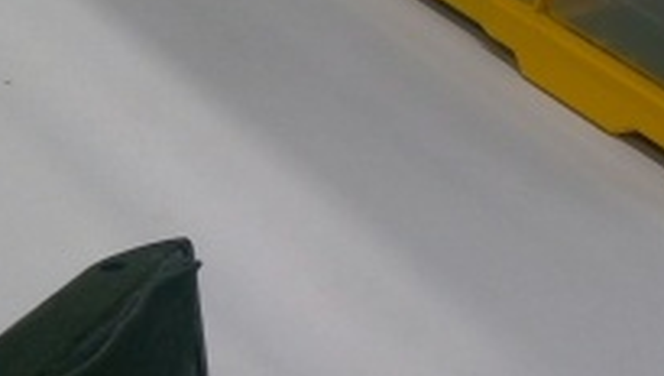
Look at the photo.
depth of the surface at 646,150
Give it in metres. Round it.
0.28m
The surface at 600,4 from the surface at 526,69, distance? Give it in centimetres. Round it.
4cm
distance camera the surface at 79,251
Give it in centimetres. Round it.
18cm
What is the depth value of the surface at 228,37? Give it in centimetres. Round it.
28cm
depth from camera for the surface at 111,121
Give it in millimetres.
227mm
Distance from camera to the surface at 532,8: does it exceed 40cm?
nope
